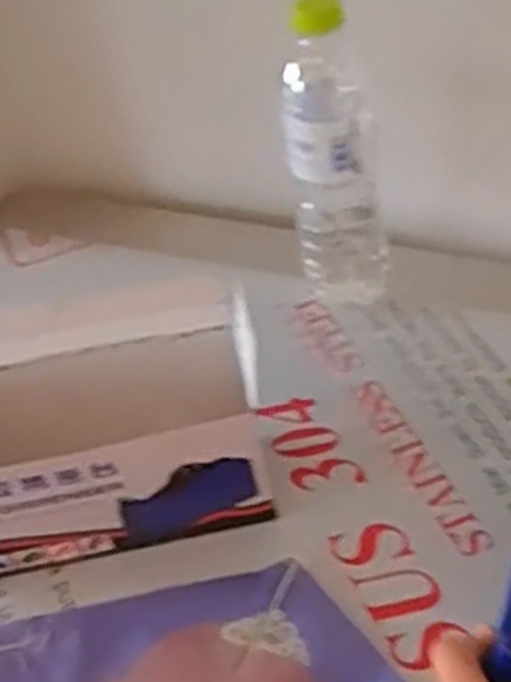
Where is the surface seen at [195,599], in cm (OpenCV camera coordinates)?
(-3.7, 15.8, 60.4)

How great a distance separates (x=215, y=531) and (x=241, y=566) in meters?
0.031

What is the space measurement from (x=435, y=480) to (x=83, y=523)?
0.740 ft

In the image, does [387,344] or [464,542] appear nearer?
[464,542]

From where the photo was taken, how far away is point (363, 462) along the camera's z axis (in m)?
0.664

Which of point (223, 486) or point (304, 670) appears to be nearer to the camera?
point (304, 670)

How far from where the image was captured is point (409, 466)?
0.655m

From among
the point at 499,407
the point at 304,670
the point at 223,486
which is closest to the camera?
the point at 304,670

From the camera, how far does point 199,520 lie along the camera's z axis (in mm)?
625

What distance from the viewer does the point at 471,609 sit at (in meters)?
0.570

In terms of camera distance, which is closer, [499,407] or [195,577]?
[195,577]

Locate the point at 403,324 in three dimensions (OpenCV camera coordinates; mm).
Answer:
(112, -12, 750)

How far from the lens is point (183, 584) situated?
0.614 m

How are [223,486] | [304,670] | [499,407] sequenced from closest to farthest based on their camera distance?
1. [304,670]
2. [223,486]
3. [499,407]

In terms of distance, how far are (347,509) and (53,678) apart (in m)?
0.207

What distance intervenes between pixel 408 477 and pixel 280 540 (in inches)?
3.76

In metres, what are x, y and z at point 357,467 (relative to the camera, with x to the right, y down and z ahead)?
(0.068, 0.085, 0.662)

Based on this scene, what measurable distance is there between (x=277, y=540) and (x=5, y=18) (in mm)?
619

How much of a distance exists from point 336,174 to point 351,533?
24.2 cm

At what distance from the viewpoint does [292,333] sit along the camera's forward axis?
2.496 feet

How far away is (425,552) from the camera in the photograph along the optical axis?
60.3 cm

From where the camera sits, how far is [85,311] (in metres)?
0.718

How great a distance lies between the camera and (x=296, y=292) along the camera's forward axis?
78.4cm
